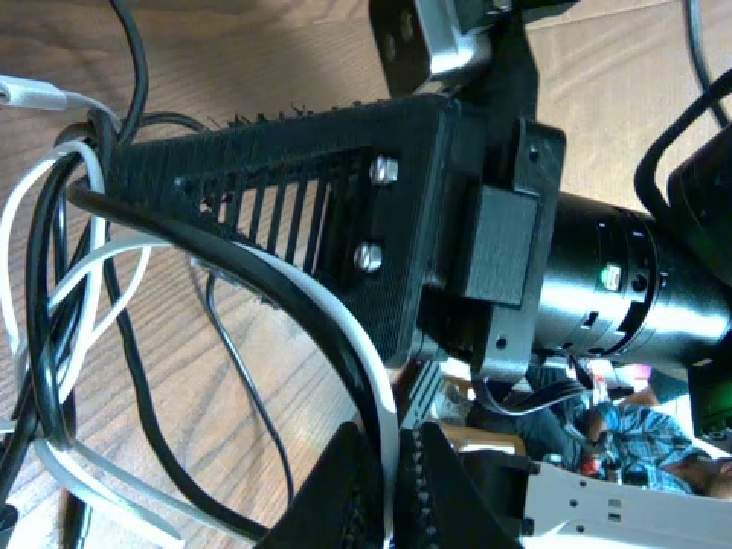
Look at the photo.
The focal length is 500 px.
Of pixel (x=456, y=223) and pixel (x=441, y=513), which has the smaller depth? pixel (x=441, y=513)
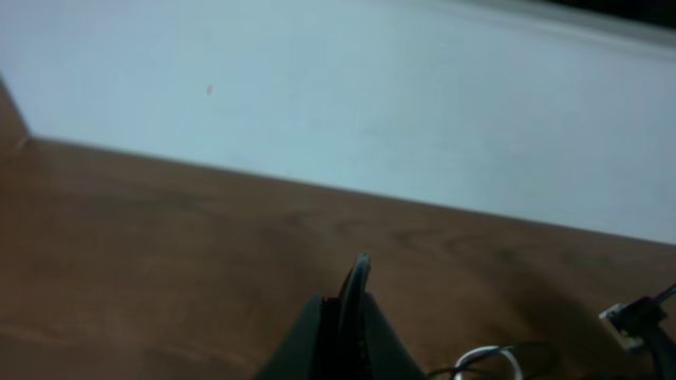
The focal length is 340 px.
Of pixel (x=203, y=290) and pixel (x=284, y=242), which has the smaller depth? pixel (x=203, y=290)
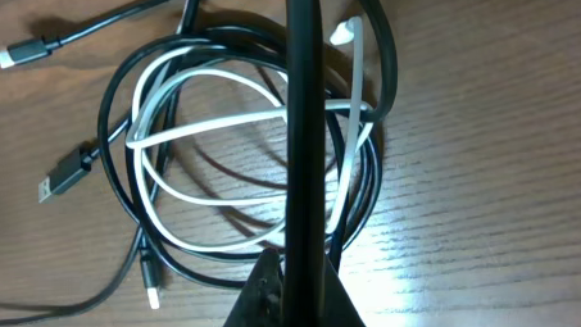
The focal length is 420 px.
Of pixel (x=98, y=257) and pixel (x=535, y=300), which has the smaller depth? pixel (x=535, y=300)
